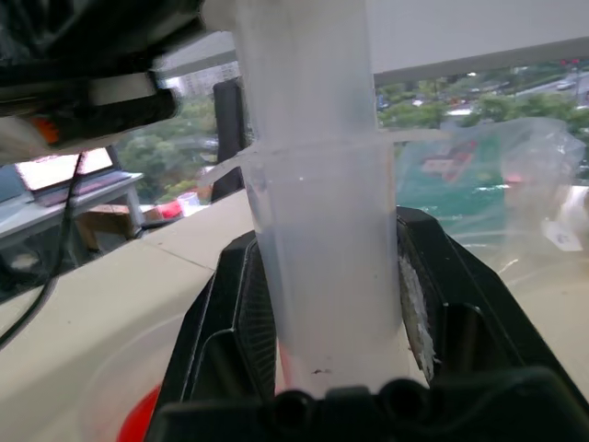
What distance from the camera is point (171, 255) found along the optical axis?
0.542 meters

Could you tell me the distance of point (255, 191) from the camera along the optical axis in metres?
0.078

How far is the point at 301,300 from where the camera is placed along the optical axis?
0.263 feet

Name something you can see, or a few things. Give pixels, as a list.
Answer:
- cloudy clear barrel (322, 259)

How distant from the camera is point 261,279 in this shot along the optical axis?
3.16 inches

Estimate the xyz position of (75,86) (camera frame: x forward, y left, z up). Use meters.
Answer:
(0.092, 0.056, 0.035)

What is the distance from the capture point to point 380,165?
7.4 centimetres

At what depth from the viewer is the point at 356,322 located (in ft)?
0.267

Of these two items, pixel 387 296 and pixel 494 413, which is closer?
pixel 494 413

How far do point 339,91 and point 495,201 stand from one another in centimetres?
35.7

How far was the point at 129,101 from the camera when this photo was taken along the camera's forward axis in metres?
0.105

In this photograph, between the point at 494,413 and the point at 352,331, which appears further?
the point at 352,331

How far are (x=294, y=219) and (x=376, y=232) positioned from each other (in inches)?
0.70

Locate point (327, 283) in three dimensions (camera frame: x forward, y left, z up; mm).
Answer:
(78, -8, -13)

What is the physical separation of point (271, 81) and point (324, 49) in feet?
0.040

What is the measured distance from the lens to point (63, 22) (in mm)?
81

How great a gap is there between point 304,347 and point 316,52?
0.064 m
